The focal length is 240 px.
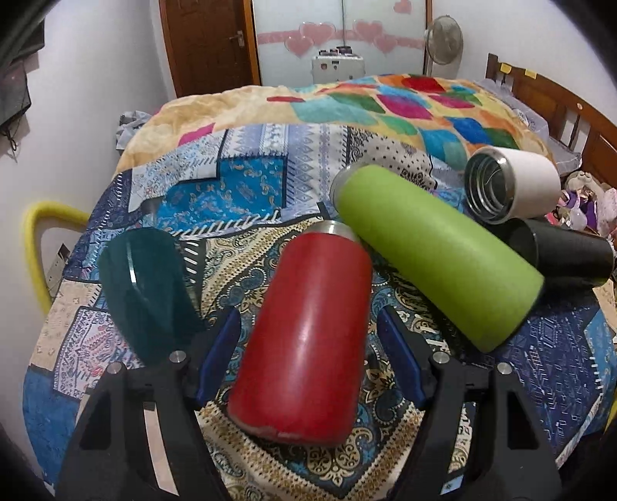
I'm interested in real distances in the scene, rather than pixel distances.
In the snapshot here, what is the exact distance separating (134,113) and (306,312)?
1770mm

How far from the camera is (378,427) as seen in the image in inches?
4.09

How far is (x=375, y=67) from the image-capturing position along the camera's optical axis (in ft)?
4.913

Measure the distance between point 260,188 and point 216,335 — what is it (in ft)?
1.033

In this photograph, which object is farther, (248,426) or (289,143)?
(289,143)

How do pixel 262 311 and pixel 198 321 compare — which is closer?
pixel 262 311

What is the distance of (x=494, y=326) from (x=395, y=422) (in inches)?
3.10

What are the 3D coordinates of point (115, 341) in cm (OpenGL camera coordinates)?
(-16.9, -8.1, -14.3)

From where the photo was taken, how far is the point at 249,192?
1.218ft

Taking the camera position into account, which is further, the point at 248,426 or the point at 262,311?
the point at 262,311

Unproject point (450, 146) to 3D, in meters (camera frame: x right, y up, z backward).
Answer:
(0.351, 0.253, -0.475)

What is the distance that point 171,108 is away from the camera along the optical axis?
0.516m

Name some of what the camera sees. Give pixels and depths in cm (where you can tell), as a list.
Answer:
- green cup [436,254]: 12.8 cm
- white cup [513,185]
- black cup [571,254]
- red cup [305,335]: 9.2 cm
- dark teal cup [143,293]: 11.2 cm
- patterned cloth [251,185]: 37.0 cm

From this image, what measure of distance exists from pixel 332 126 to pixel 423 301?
14.21 inches

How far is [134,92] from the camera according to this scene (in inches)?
46.79

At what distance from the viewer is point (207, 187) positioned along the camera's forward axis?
1.221 feet

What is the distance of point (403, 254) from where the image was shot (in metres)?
0.148

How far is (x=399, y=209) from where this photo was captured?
5.92 inches
